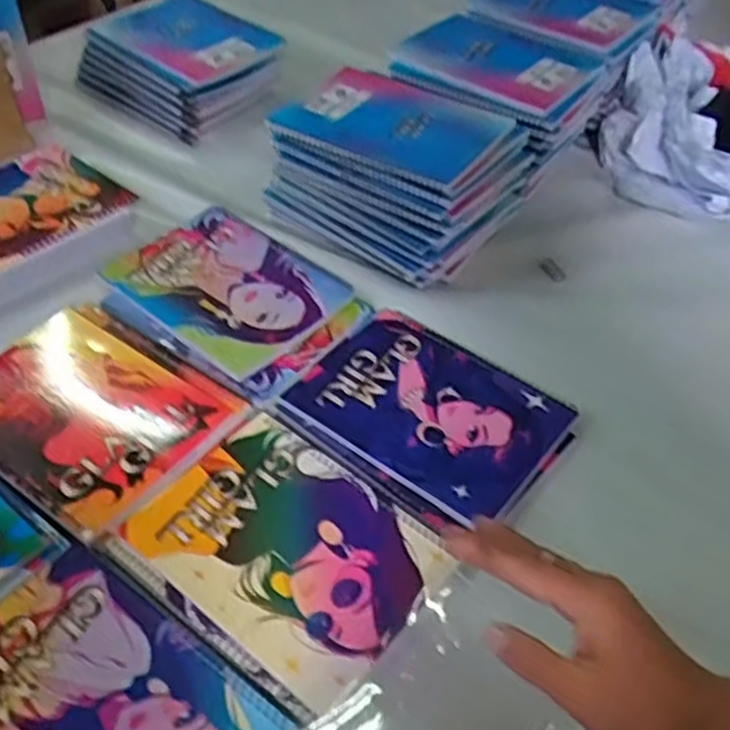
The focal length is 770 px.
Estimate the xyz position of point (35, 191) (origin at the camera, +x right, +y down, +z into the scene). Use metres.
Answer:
(-0.327, -0.173, 0.762)

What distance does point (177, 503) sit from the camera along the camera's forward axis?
0.551m

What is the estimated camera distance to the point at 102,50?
931 millimetres

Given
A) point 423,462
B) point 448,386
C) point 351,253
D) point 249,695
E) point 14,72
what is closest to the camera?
point 249,695

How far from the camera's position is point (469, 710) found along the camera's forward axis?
1.516ft

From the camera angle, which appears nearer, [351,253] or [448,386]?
[448,386]

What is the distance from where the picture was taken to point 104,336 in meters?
0.654

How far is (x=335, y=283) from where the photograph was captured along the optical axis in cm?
71.1

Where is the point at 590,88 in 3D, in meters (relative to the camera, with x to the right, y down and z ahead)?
(0.248, -0.304, 0.843)

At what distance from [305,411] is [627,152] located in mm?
491

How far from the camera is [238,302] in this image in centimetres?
69.3

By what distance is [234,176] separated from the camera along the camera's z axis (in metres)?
0.841

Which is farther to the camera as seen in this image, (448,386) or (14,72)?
(14,72)

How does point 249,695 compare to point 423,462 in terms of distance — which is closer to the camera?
point 249,695

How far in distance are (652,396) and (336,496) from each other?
280mm

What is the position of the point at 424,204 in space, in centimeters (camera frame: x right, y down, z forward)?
(5.3, -14.2, 67.7)

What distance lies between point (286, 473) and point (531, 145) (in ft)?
1.383

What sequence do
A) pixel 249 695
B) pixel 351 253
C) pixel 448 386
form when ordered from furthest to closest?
pixel 351 253, pixel 448 386, pixel 249 695

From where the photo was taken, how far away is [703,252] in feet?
2.504

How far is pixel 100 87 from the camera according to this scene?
951 mm

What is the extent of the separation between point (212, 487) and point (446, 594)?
7.27 inches

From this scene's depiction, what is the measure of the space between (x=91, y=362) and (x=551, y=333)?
39.8 centimetres

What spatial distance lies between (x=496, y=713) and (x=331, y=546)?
15.0cm
